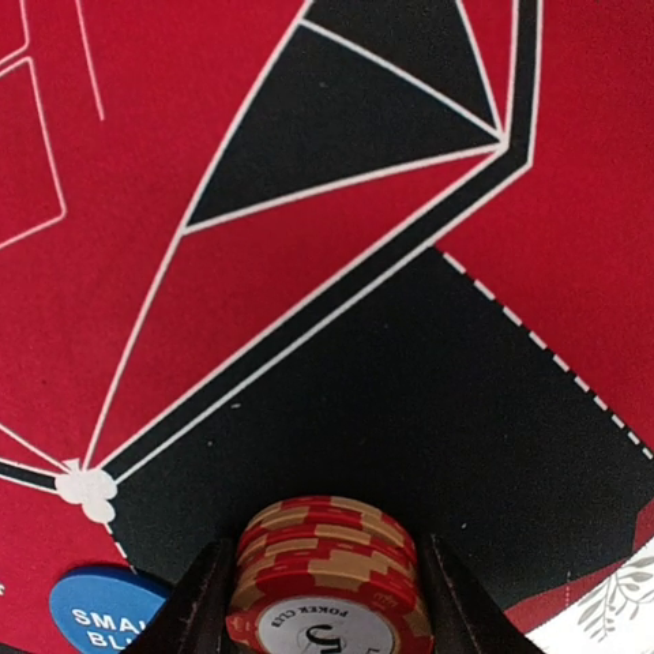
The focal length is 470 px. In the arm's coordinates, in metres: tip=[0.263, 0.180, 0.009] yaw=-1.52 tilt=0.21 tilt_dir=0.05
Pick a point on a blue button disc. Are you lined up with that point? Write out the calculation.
Blue button disc: at (108, 616)
Spot straight below the gripper: (327, 561)
Offset right in the image ≈ -0.058 m
Offset up in the image ≈ -0.023 m
Image right, in the arm's axes = (cos(yaw), sin(yaw)) = (cos(-1.52), sin(-1.52)) = (0.051, -0.999)
Image up, in the arm's axes = (-sin(yaw), cos(yaw)) = (0.999, 0.051)
Move = offset right · image right + offset up · image up = -0.058 · (0.051, -0.999) + (-0.023) · (0.999, 0.051) = (-0.026, 0.057) m
Target = tip + move = (0.263, 0.180) + (-0.026, 0.057) = (0.237, 0.237) m
Length of the move = √((-0.026)² + 0.057²) = 0.063 m
Lined up (within 0.02 m)? 0.063 ≥ 0.02, so no
